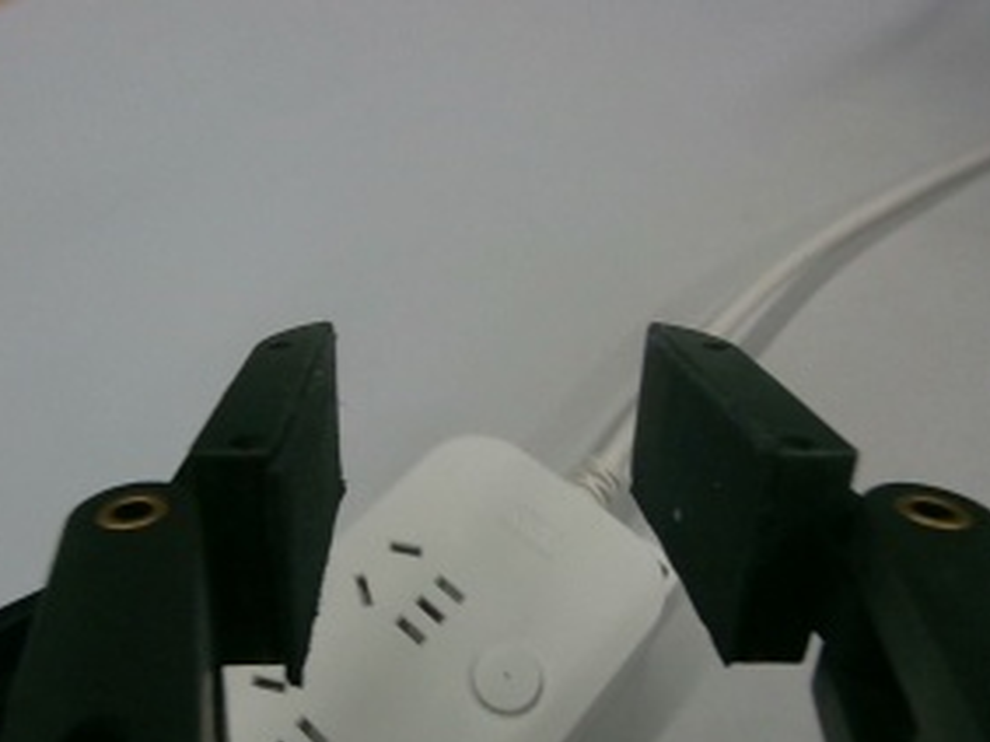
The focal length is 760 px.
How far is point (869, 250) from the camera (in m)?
0.265
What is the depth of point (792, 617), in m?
0.083
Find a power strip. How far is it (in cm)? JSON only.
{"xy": [491, 607], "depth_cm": 16.8}
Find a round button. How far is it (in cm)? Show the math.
Pixel: (505, 670)
Edge pixels: (474, 680), (540, 680)
Apparent size = 540 - 474 = 66 px
Actual size: about 1.4 cm
Depth = focal length * actual size / apparent size = 760 * 1.4 / 66 = 16.1 cm
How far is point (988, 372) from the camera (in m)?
0.234
